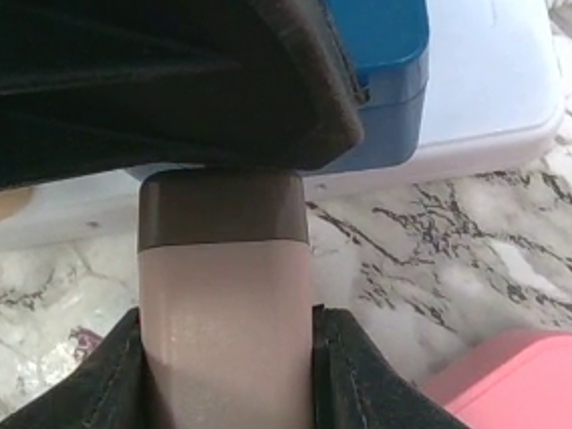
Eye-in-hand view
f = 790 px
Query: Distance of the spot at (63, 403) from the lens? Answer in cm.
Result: about 9.8 cm
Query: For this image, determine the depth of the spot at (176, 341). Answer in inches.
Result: about 4.7 in
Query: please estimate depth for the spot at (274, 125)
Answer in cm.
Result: about 10.3 cm
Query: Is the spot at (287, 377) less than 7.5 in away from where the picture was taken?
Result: yes
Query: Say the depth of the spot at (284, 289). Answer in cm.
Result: about 12.1 cm
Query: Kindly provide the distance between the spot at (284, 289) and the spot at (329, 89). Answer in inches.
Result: about 1.5 in
